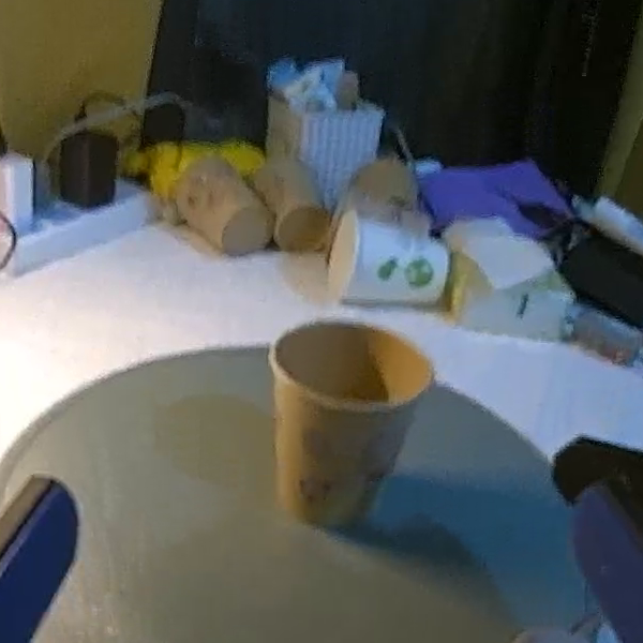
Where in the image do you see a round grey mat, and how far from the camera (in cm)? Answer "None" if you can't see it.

219,637, 24.6 centimeters

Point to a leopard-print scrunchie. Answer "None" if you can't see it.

None

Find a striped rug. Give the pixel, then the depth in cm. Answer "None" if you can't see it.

None

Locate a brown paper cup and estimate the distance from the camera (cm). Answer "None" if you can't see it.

344,424, 26.8 centimeters

